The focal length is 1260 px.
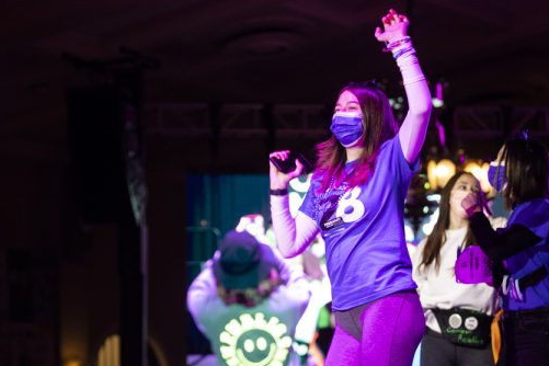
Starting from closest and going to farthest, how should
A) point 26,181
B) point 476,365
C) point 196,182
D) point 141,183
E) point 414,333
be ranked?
point 414,333 < point 476,365 < point 141,183 < point 196,182 < point 26,181

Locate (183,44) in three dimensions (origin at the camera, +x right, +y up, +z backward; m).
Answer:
(-0.85, 1.29, -11.70)

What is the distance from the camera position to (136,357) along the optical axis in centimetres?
1006

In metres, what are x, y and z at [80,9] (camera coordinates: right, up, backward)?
(-1.58, 1.41, -10.23)

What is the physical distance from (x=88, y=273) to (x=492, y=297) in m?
11.1

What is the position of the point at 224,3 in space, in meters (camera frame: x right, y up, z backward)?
(-0.43, 1.52, -10.66)

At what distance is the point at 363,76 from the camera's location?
42.0 feet

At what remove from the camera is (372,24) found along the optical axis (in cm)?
1126

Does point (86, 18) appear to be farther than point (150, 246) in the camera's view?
No

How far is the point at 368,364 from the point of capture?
12.0ft

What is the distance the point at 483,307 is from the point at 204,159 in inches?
425

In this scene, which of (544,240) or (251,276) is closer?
(544,240)

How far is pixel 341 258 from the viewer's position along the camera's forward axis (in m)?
3.80

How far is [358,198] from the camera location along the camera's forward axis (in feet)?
12.4

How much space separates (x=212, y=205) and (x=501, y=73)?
131 inches

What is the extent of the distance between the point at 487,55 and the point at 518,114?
2.22 feet

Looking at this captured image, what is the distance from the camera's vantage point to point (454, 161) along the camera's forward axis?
982 centimetres

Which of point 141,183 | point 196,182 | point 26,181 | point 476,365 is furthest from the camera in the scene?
point 26,181

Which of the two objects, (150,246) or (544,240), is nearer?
(544,240)

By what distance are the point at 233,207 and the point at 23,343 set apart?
2780mm

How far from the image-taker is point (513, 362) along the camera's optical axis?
413 centimetres

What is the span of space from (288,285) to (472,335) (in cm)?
602

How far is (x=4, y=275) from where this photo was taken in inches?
491
